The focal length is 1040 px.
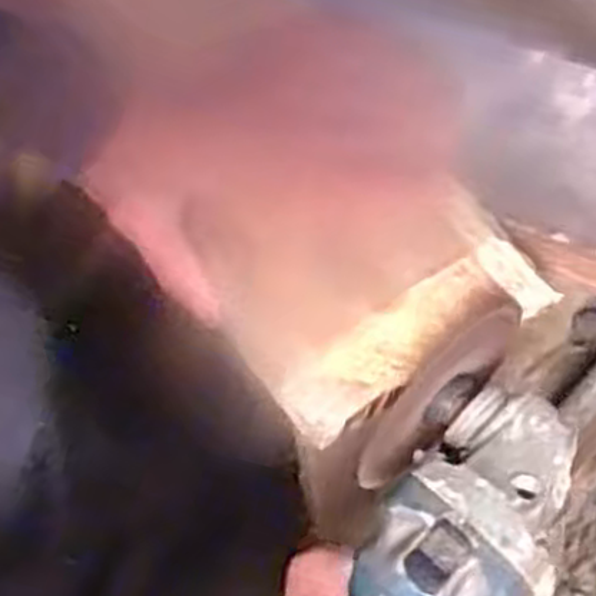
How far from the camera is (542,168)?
575mm

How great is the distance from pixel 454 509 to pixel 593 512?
226mm

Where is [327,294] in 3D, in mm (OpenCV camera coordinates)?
(14, -2, 469)

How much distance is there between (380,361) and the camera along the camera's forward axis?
1.532 ft

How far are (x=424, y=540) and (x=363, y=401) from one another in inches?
2.75

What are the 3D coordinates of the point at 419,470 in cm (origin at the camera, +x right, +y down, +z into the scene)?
(5.0, 7.1, 43.1)

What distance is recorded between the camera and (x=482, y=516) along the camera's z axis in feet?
1.353

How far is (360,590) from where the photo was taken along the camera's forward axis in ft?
1.364

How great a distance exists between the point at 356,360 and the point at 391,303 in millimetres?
31

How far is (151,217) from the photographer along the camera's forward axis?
18.94 inches

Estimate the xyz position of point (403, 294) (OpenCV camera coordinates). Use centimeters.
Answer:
(4.8, -0.2, 47.0)

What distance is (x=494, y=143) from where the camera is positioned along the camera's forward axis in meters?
0.586

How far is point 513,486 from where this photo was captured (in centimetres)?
41.9

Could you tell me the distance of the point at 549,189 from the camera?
563mm

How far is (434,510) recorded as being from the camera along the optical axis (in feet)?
1.372
